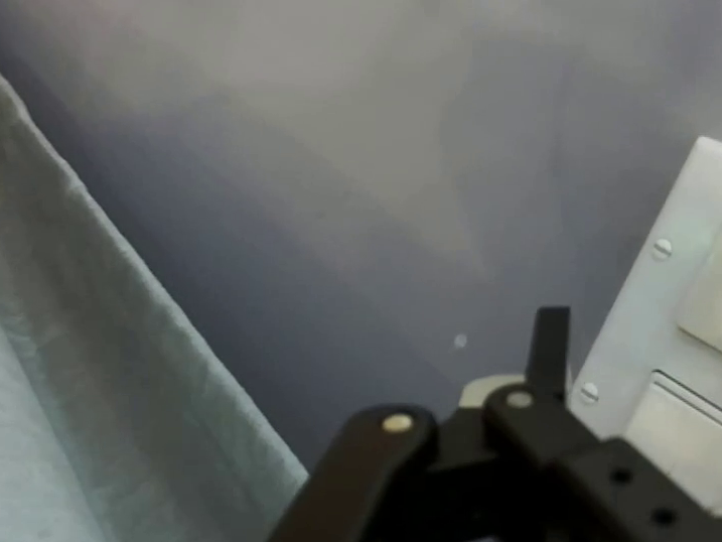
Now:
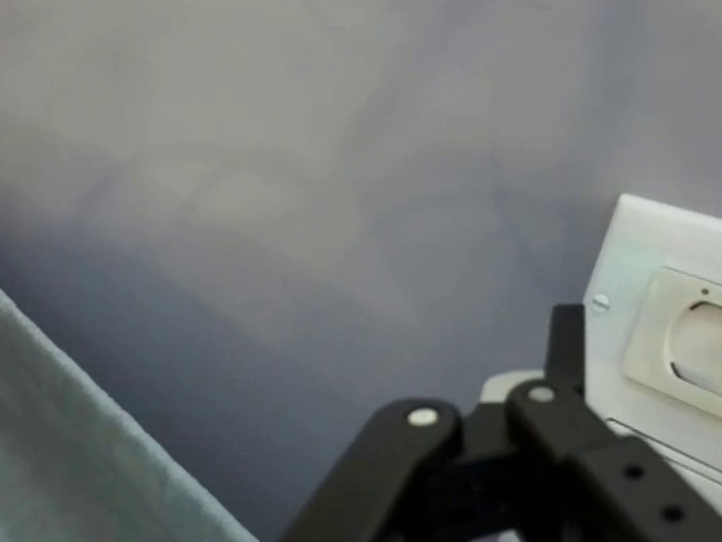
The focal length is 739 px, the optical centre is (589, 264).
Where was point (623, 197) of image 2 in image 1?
[701, 140]
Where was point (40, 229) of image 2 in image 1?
[120, 121]
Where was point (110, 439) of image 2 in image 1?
[160, 328]
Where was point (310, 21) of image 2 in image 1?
out of view
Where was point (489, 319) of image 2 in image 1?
[545, 255]
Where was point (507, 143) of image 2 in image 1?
[584, 73]
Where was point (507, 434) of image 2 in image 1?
on the gripper
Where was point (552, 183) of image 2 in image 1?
[627, 120]
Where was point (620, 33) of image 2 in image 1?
out of view
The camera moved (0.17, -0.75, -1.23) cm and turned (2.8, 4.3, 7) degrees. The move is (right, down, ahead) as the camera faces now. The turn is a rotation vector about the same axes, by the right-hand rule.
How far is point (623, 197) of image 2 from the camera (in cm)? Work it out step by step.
Match in image 1: (701, 140)
Lens distortion: small
With the camera's turn undone = (701, 140) rotated by (-2.8, -4.3, -7) degrees = (631, 168)
Parallax in y = 168 − 197 = -29 px
Pixels from centre = 168 − 264 = -96 px
Depth = (focal length × move down − pixels from centre × move ahead) ÷ parallax = (739 × (-0.75) − (-96) × (-1.23)) ÷ (-29) = (-554.25 − 118.08) ÷ (-29) = -672.33 ÷ (-29) = 23.2 cm
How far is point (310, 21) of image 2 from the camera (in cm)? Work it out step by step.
Match in image 1: out of view, so can't triangulate
Depth by eye ≈ 33.7 cm
